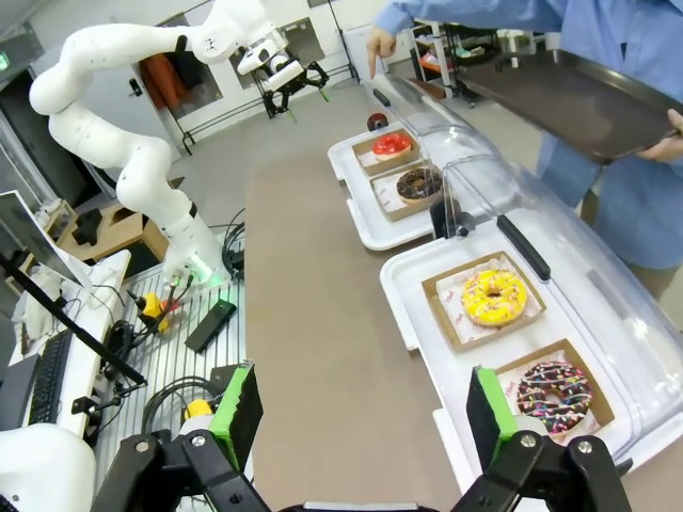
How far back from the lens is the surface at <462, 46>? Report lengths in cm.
283.8 centimeters
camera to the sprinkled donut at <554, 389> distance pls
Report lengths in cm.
39.0 centimeters
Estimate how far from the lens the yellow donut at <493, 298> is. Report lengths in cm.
51.4 centimeters
